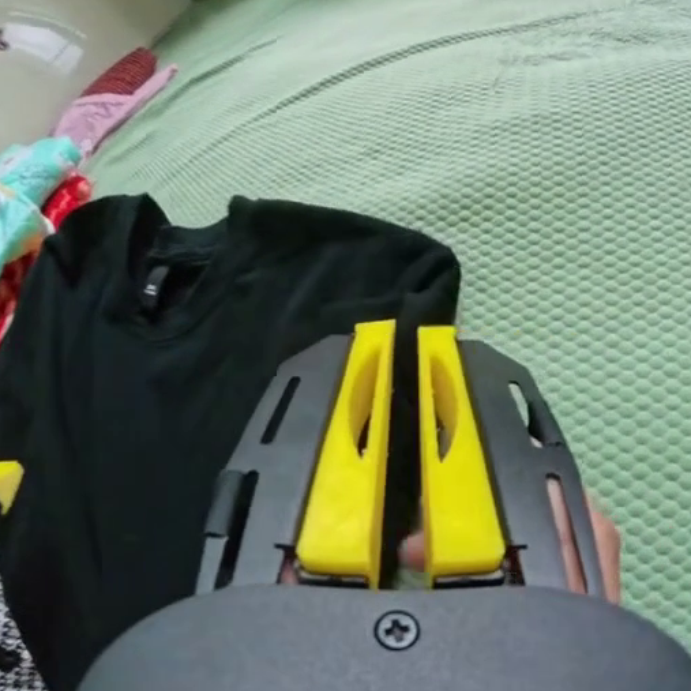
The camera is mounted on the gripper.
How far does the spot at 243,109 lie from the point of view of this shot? 17 in.
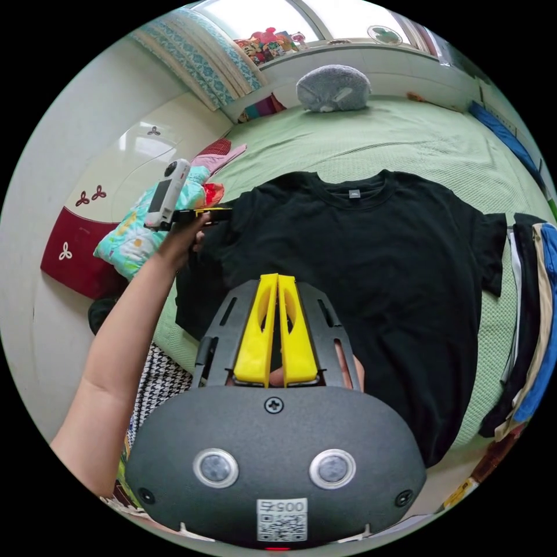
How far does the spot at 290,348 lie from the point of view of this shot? 3 in.
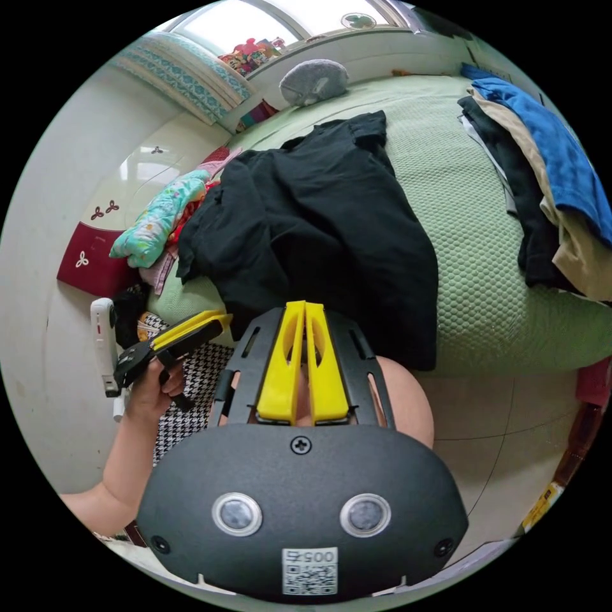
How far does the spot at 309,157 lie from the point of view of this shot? 14 in.
